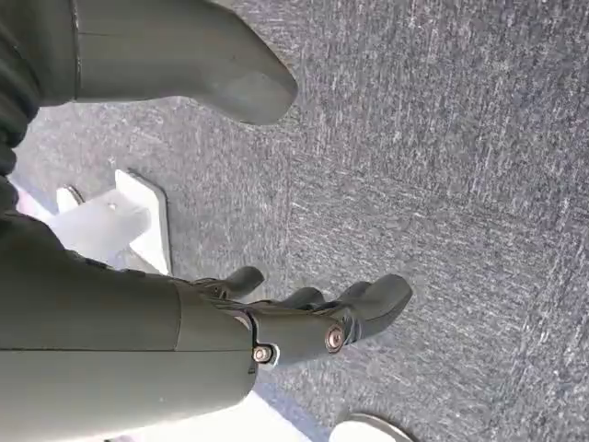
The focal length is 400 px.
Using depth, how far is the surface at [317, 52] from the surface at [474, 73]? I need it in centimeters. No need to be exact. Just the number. 24
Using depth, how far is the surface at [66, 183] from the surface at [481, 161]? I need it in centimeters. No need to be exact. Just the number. 148
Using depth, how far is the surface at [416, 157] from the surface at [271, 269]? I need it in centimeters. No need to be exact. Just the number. 41
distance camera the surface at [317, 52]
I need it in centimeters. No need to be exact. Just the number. 60
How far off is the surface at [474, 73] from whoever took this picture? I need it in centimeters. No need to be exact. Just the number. 46
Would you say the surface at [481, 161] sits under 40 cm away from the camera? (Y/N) N
